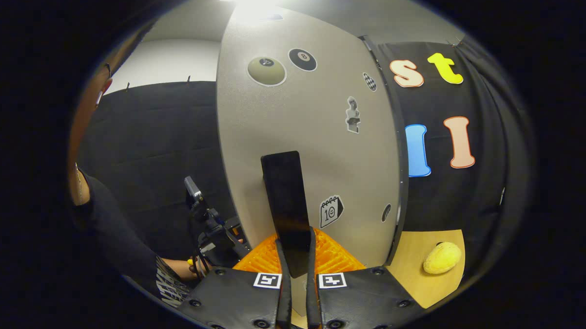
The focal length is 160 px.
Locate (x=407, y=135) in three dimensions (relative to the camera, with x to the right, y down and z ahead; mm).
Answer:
(576, -169, 622)

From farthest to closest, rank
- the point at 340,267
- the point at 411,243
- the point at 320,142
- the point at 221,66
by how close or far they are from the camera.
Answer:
the point at 411,243 → the point at 320,142 → the point at 221,66 → the point at 340,267

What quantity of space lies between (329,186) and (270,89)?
140mm

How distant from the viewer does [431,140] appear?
1.751 feet

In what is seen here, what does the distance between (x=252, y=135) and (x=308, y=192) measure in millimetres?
88

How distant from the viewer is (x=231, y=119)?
4.48 inches

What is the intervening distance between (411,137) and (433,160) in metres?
0.178

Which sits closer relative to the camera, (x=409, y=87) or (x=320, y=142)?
(x=320, y=142)

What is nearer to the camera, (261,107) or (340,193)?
(261,107)

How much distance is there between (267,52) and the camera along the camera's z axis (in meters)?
0.132

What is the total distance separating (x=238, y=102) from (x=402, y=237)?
0.968 meters

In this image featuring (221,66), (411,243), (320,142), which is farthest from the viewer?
(411,243)

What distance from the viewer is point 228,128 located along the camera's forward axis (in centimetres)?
11.3

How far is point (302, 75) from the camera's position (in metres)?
0.159

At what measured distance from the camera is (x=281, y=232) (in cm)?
10.8

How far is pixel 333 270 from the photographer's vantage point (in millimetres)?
71

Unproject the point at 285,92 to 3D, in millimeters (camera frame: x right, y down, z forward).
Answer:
(-8, -85, 146)

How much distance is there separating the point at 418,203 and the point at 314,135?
83.8 cm

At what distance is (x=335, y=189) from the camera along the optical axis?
0.629 feet

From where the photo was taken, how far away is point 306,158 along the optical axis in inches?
6.33

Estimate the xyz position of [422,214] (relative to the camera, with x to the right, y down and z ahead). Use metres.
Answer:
(0.717, 0.318, 0.596)

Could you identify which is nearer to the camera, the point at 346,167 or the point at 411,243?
the point at 346,167

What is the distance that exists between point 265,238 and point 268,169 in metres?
0.077
